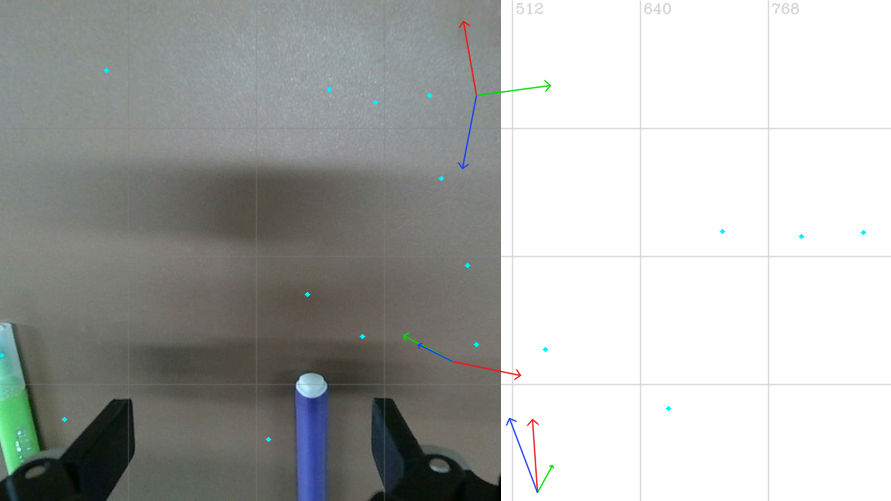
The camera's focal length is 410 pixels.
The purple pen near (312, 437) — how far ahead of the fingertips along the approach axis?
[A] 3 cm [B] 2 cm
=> [A]
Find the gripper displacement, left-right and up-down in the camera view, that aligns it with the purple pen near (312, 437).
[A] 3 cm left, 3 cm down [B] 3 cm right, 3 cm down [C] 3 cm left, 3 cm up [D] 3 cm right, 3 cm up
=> [B]
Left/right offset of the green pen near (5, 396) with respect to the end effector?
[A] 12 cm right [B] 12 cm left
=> [B]
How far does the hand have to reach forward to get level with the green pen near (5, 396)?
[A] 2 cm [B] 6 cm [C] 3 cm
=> [C]
